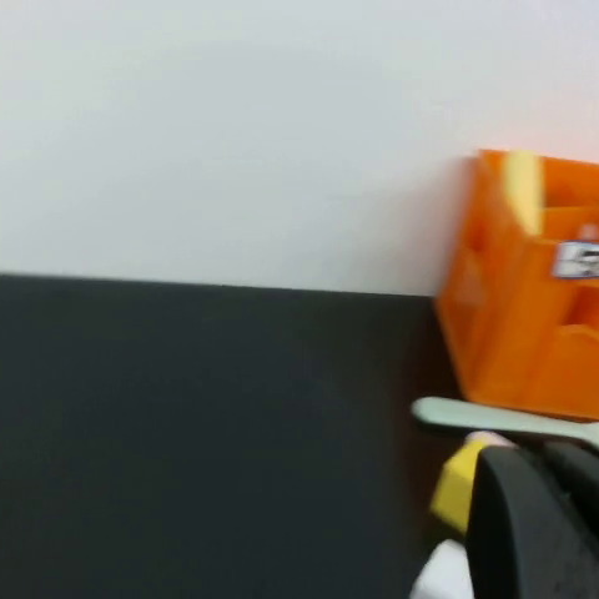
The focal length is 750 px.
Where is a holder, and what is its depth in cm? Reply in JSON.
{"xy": [517, 323], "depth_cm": 45.3}
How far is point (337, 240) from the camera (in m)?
0.58
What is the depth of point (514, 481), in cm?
9.7
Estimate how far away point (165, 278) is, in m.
0.59
